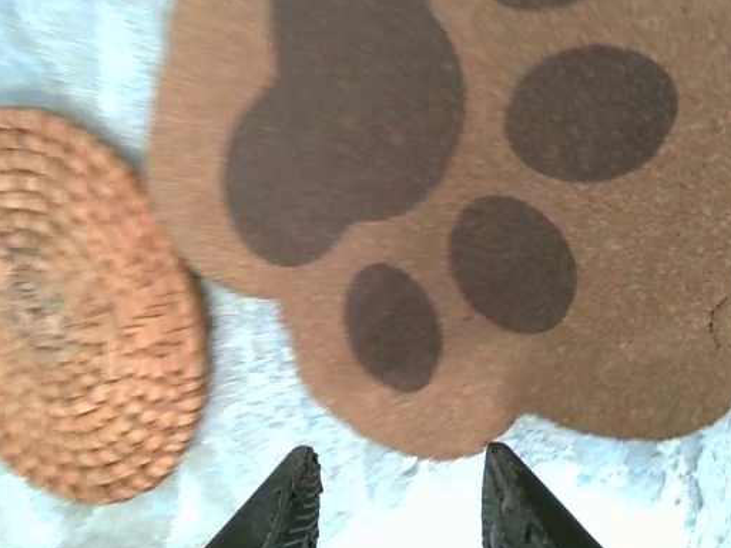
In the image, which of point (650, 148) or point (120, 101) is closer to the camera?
point (650, 148)

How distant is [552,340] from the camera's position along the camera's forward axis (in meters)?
0.093

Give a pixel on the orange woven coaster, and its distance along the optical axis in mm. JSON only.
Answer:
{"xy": [63, 299], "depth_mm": 144}

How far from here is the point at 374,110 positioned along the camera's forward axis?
0.097m

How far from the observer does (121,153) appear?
130 millimetres

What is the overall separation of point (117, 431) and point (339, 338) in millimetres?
76

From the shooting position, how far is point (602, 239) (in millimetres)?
86

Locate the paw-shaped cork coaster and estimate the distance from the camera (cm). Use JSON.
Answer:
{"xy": [498, 185], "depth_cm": 9.1}

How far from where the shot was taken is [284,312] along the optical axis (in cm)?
11.5

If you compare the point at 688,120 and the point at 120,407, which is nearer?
the point at 688,120

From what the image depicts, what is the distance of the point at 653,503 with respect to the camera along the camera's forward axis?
99 mm

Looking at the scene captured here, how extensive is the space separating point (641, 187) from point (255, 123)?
69mm

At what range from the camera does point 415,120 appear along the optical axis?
94mm

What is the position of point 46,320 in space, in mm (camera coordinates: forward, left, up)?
(149, 84, -12)

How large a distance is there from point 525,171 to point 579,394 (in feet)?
0.127

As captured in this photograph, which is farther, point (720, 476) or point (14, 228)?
point (14, 228)

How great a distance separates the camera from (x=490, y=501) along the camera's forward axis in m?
0.085

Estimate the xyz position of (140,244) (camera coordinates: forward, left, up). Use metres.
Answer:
(0.129, 0.051, 0.007)
